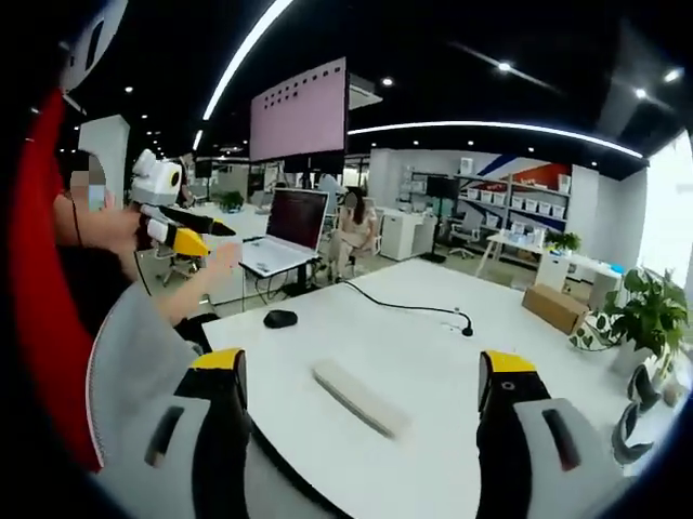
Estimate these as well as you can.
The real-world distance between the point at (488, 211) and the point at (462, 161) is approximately 1.7 m.
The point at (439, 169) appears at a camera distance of 6.1 m.
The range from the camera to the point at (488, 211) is 5.1 m.
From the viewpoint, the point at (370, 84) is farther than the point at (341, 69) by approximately 2.2 m.
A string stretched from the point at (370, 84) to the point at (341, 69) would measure 2.9 m.
